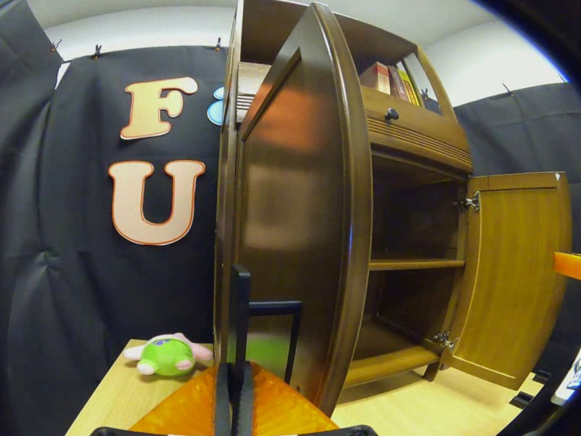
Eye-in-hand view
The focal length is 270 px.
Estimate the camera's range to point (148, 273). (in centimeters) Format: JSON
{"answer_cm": 79.5}
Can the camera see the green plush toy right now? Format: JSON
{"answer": true}
